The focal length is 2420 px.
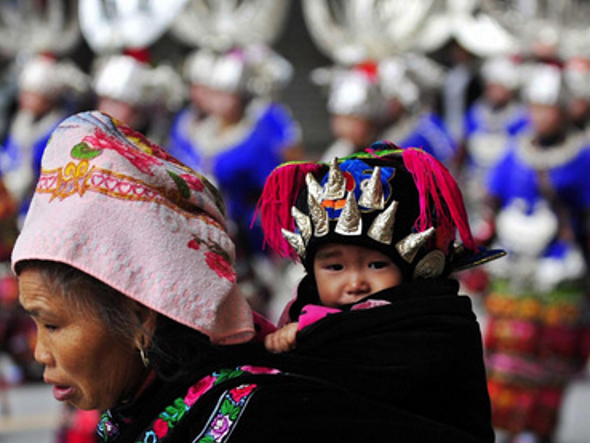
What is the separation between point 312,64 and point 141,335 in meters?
30.0

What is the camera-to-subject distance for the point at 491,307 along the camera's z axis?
1132 cm

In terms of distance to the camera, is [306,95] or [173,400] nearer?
[173,400]

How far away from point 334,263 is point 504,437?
7.74 metres

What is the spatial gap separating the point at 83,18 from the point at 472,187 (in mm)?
8898

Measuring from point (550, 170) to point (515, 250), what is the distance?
0.43 metres

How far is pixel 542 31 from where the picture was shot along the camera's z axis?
12.3 meters

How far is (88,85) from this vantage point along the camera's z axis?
1545cm

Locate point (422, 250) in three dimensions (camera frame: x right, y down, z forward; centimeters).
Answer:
(19, 4, 368)

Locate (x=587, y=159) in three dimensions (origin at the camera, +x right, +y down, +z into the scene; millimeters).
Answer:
(1371, -292, 11373)

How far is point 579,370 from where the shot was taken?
45.1ft

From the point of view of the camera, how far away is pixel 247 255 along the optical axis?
38.2 feet

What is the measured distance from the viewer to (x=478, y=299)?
71.4 feet

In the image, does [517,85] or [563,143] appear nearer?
[563,143]

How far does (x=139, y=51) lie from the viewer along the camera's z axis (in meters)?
11.4

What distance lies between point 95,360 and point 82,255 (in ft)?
0.78

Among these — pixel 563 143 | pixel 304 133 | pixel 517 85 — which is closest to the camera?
pixel 563 143

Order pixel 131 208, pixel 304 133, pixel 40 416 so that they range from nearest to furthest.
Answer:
pixel 131 208, pixel 40 416, pixel 304 133

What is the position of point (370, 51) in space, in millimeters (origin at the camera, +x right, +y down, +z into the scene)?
(413, -931, 13328)

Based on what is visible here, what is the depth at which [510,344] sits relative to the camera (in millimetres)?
11125

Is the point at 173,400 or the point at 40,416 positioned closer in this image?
the point at 173,400

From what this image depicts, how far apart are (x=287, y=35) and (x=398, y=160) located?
2924 centimetres

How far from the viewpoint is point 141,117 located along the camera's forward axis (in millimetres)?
11409
